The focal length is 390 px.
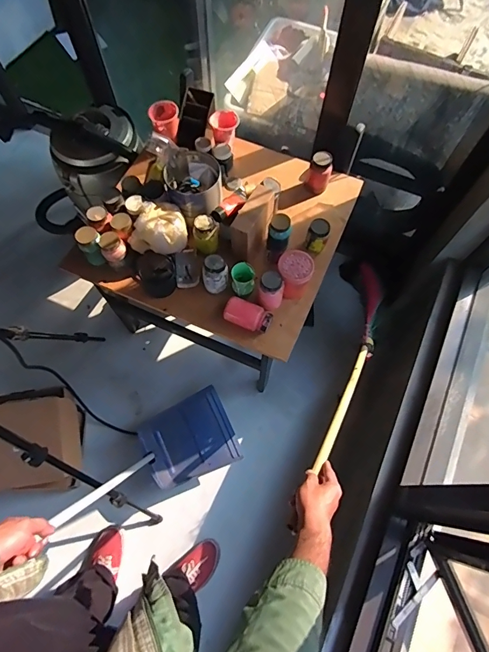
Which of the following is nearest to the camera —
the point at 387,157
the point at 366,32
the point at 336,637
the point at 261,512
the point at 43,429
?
the point at 336,637

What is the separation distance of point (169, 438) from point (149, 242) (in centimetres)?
67.3

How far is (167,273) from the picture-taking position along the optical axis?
1069 mm

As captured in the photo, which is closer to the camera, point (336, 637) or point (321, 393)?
point (336, 637)

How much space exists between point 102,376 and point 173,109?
99.3 cm

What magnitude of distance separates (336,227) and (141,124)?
1103mm

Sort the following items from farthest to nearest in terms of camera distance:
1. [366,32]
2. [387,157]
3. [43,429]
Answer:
1. [387,157]
2. [43,429]
3. [366,32]

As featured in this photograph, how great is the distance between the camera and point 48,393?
1274mm

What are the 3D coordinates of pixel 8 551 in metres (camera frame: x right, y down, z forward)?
(-0.309, 0.296, 0.516)

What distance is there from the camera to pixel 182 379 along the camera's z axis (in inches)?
60.98

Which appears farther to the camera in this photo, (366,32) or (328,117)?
(328,117)

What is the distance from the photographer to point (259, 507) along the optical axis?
1341mm

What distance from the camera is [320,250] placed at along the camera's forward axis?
3.597 feet

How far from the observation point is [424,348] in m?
1.150

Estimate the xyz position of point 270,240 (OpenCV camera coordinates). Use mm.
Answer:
(74, -242, 1114)

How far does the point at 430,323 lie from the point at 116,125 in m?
1.196

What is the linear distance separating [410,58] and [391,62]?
0.085 metres

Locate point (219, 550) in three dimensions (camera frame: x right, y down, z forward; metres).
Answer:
(-0.083, 0.742, 1.296)

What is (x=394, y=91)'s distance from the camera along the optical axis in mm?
1256

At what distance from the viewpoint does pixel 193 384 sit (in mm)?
1536

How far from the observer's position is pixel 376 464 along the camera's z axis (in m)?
1.067

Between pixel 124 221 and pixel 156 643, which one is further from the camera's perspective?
pixel 124 221

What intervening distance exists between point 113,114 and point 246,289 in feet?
2.690
